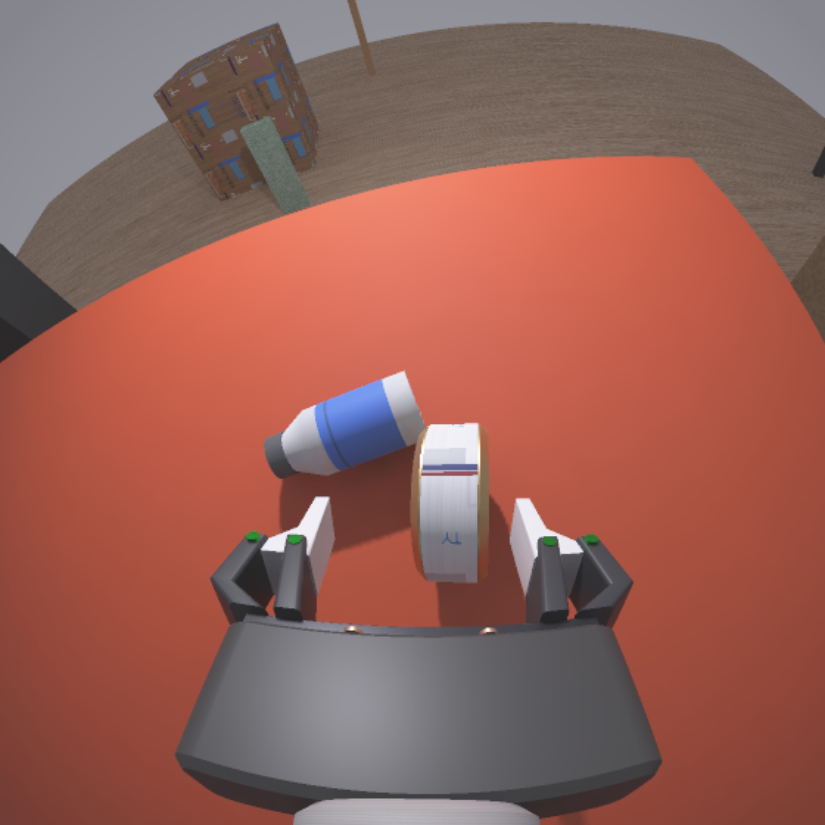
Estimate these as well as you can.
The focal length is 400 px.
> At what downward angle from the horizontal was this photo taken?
65 deg
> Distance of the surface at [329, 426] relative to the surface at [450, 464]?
0.09m
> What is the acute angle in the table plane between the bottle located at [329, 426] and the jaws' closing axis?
19 deg
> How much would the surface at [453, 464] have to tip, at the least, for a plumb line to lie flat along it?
76 deg
